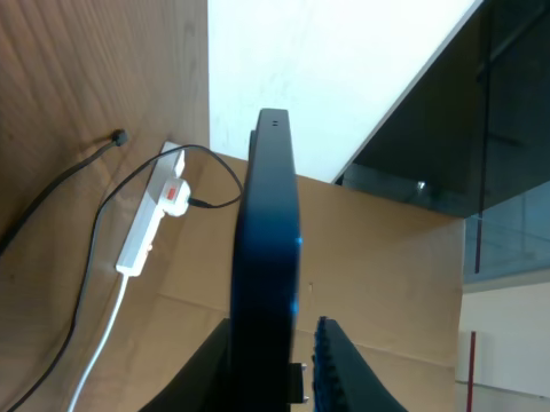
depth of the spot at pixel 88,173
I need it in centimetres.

35.1 cm

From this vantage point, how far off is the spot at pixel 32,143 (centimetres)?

25.3 cm

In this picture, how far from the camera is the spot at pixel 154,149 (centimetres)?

53.5 cm

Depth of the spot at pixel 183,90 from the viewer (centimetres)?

59.3 cm

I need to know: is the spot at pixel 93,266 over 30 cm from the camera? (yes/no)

yes

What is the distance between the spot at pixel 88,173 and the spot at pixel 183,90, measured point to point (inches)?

11.3 in

